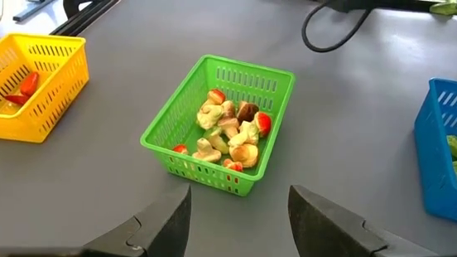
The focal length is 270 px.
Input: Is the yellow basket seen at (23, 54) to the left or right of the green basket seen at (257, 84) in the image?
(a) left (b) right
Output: (a) left
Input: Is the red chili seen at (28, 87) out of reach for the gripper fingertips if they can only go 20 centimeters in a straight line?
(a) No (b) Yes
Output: (b) Yes
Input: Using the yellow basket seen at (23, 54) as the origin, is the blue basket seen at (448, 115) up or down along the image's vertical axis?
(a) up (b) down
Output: (b) down
